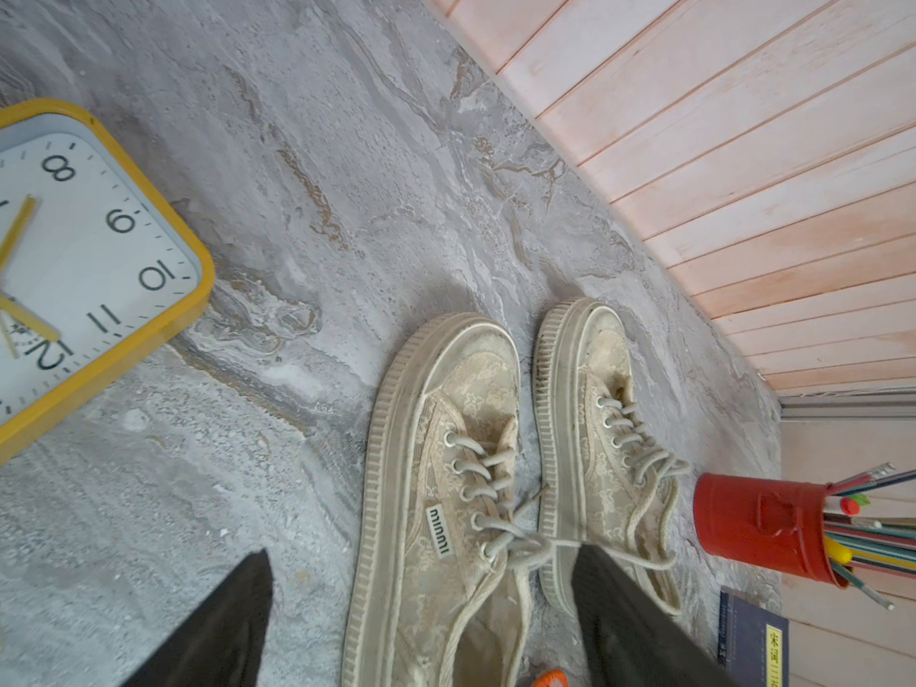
Q: Please give the horizontal and the vertical move that line up the jaws with the yellow-framed clock at x=18, y=282.
A: 6.4 inches to the left, then 1.4 inches up
Q: I want to know how far the yellow-framed clock at x=18, y=282 is from the camera.
A: roughly 6.3 inches
